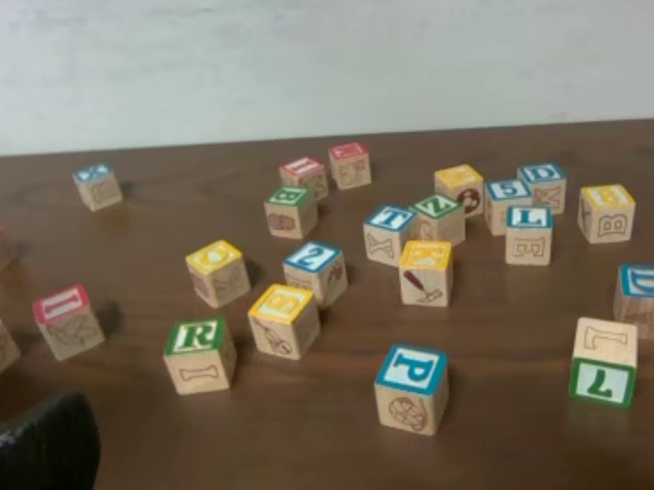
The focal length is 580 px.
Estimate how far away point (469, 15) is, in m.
0.553
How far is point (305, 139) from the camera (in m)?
0.629
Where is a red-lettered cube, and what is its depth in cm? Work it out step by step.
Position in the image: (65, 316)
Edge pixels: (56, 295), (80, 352)
Apparent size = sqrt((80 - 56)^2 + (352 - 295)^2) = 62 px
Actual size: about 3.9 cm
Distance = focal length * actual size / apparent size = 580 * 3.9 / 62 = 36.5 cm
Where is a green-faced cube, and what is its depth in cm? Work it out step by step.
Position in the image: (200, 357)
Edge pixels: (195, 322), (205, 391)
Apparent size = sqrt((205 - 195)^2 + (391 - 322)^2) = 70 px
Actual size: about 3.9 cm
Distance = focal length * actual size / apparent size = 580 * 3.9 / 70 = 32.3 cm
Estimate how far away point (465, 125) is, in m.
0.612
